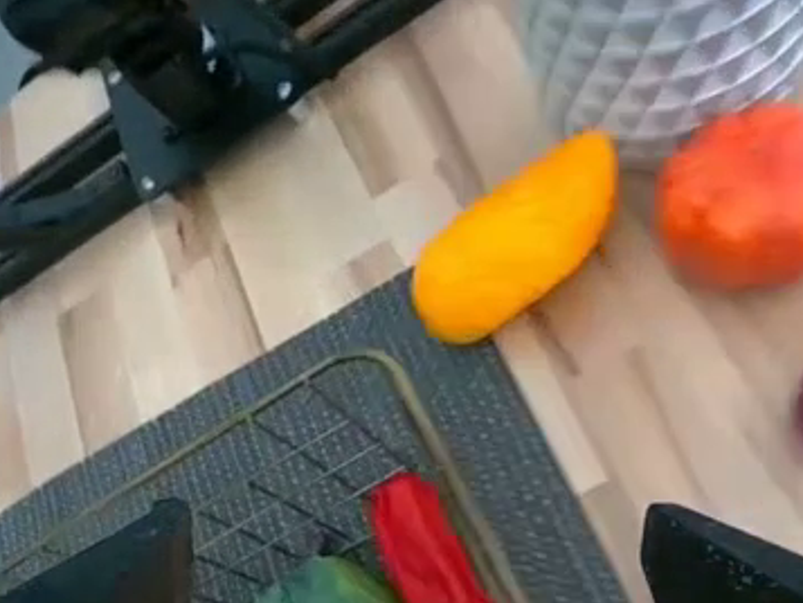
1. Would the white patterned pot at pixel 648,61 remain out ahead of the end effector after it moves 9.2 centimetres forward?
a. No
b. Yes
b.
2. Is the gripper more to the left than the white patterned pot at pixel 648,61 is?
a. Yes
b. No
a.
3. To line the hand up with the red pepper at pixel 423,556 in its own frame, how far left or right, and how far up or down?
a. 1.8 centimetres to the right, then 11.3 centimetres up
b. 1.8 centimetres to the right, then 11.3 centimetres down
b.
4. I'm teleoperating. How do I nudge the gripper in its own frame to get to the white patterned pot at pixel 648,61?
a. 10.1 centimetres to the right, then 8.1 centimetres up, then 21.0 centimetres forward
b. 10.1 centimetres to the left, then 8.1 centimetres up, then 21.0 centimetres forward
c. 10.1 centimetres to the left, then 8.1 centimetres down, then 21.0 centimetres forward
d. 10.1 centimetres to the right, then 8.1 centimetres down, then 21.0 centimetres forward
a.
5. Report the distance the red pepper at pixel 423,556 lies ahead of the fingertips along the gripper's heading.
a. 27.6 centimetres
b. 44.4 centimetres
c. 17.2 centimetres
c.
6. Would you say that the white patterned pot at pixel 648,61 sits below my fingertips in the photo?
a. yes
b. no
b.
